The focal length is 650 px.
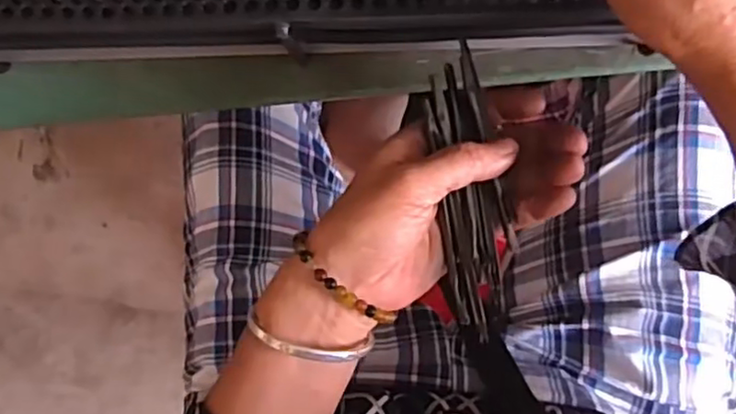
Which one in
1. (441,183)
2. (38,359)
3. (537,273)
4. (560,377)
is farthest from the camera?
(38,359)

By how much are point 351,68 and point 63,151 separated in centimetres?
81.8

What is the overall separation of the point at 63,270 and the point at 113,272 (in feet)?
0.316

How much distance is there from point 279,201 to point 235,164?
0.045 meters

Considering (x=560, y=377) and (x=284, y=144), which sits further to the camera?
(x=284, y=144)

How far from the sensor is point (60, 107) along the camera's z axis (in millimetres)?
461

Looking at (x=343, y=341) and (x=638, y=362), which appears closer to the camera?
(x=343, y=341)

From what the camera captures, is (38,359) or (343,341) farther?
(38,359)

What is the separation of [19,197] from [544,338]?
0.964 metres

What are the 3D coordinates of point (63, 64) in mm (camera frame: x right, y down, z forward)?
(-213, -99, 448)

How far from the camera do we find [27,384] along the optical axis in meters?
1.128

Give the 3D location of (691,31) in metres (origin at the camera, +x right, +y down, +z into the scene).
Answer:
(0.132, -0.071, 0.267)

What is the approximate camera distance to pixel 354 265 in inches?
11.88

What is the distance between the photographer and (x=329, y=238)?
0.993 ft

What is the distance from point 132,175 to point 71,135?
0.127 metres

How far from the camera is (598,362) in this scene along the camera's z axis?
457mm

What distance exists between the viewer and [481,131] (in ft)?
1.084

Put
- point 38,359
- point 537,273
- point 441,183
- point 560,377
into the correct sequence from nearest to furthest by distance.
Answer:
point 441,183 → point 560,377 → point 537,273 → point 38,359

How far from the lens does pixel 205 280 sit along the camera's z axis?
50.5 centimetres

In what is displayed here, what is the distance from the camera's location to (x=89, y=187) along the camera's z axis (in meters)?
1.084

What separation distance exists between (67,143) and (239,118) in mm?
685

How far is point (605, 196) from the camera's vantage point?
19.33 inches

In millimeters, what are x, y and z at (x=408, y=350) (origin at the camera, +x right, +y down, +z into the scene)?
(29, 104, 471)
